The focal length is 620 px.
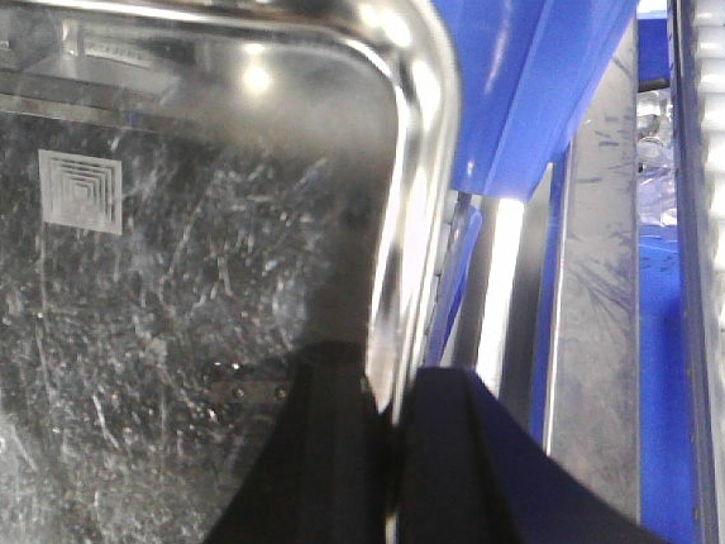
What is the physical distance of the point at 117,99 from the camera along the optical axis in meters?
0.14

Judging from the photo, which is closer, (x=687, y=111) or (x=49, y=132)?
(x=49, y=132)

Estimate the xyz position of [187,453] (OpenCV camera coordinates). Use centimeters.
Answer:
(-4.6, 4.8, 16.9)

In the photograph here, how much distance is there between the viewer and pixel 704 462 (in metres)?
0.29

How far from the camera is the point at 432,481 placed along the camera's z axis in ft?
0.27

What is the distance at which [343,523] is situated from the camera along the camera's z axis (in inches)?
2.99

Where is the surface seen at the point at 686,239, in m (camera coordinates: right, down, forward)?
(0.179, -0.018, 0.343)

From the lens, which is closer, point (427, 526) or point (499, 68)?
point (427, 526)

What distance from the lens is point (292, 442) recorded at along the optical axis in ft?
0.31

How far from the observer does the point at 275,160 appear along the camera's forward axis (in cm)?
13.6

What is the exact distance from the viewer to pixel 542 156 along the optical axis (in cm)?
31.0

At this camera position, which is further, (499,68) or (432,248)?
(499,68)

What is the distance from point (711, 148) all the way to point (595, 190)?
0.10 metres

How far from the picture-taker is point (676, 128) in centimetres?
42.6

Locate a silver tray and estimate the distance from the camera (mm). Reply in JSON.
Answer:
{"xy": [200, 213], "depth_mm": 140}

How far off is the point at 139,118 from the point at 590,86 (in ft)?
0.67

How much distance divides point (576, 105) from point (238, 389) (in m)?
0.21

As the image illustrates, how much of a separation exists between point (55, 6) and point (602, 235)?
25.0 cm
